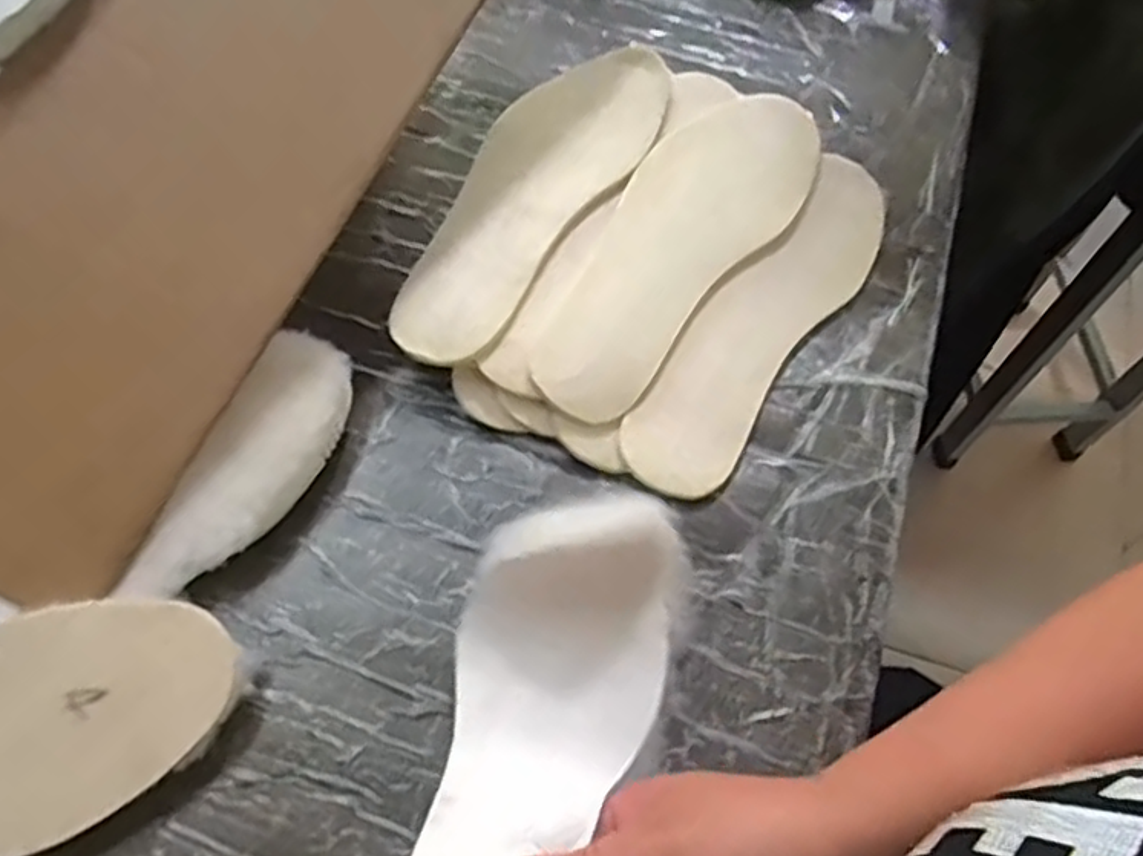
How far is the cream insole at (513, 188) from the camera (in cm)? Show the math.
Edges: (647, 49), (400, 350)
True size ~ 22.5 cm
Apparent size = sqrt((647 - 400)**2 + (350 - 49)**2) = 389 px
Focal length ~ 910 px
Distance from the camera = focal length * true size / apparent size = 910 * 22.5 / 389 = 52.6 cm
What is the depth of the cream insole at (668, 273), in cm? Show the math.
Edges: (797, 103), (545, 398)
True size ~ 22.1 cm
Apparent size = sqrt((797 - 545)**2 + (398 - 103)**2) = 388 px
Distance from the camera = focal length * true size / apparent size = 910 * 22.1 / 388 = 51.8 cm
